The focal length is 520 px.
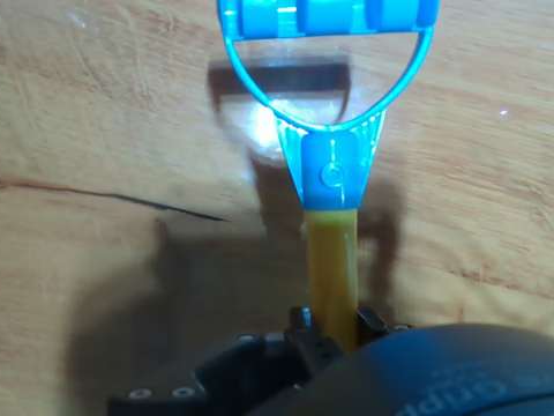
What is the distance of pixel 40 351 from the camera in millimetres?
297

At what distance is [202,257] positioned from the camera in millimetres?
300

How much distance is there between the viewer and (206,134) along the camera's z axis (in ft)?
0.969

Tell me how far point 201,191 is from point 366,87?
0.111 m

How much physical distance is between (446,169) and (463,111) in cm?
3.4

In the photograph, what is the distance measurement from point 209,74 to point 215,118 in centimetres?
2.5

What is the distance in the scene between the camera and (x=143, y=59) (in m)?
0.289

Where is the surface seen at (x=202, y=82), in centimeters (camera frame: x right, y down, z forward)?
(-4.2, -7.1, 29.3)

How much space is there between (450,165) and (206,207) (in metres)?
0.143

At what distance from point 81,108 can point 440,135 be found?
8.04 inches

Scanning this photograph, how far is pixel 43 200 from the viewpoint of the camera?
11.45 inches

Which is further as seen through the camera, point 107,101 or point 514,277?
point 514,277

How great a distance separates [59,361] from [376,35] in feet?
0.855

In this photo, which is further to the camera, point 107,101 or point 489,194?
point 489,194

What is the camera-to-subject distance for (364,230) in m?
0.306

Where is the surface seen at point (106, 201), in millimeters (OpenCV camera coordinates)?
(-97, -4, 294)

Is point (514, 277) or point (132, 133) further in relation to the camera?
point (514, 277)

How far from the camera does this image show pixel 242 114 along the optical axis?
0.971ft

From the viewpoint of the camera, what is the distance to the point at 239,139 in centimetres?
29.7

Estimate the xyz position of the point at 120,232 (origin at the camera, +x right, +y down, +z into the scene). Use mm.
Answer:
(-90, 14, 296)

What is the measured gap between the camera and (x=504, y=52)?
0.304m
